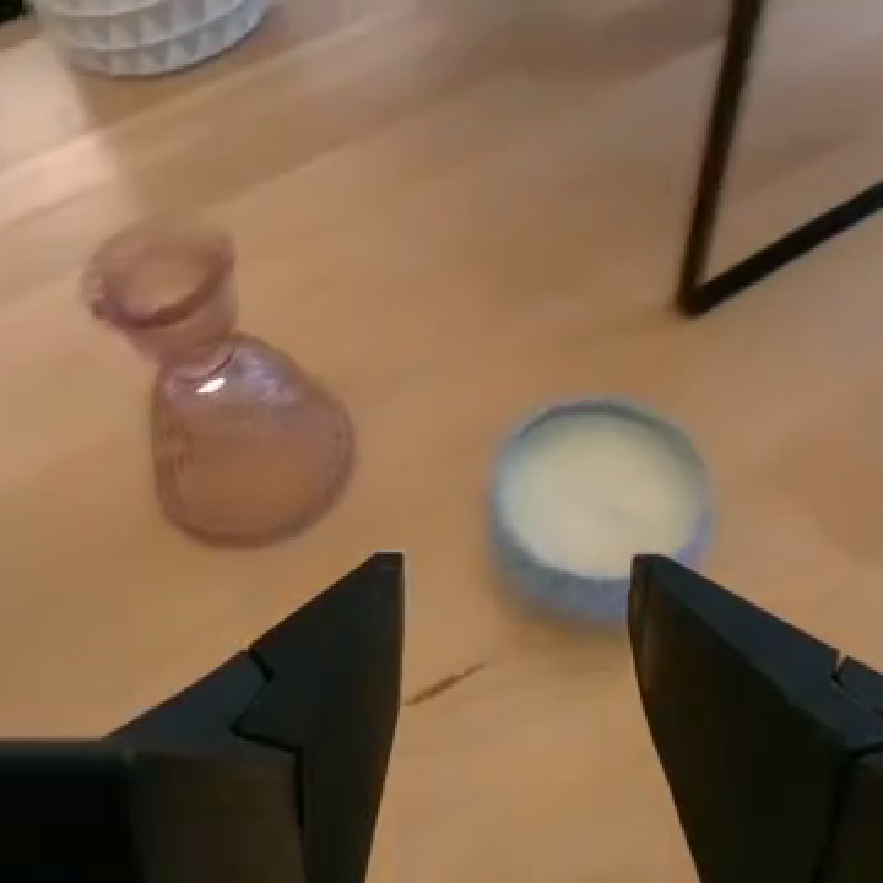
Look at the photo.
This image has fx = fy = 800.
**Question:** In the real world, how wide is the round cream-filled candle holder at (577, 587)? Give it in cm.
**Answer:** About 6.1 centimetres.

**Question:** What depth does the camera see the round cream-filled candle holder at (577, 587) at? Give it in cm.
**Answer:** About 20.9 centimetres.

